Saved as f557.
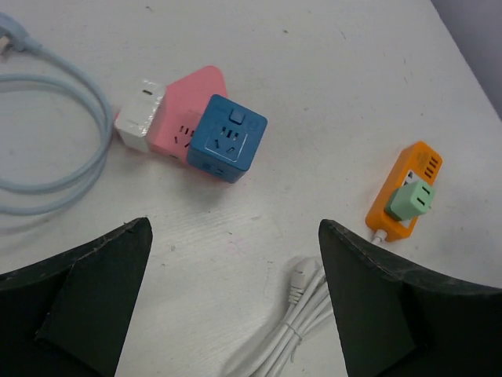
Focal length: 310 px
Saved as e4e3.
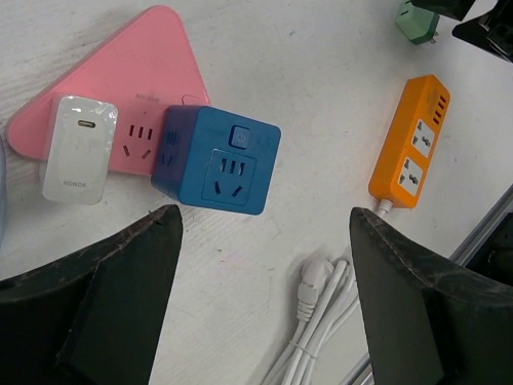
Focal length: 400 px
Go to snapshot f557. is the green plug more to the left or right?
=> Right
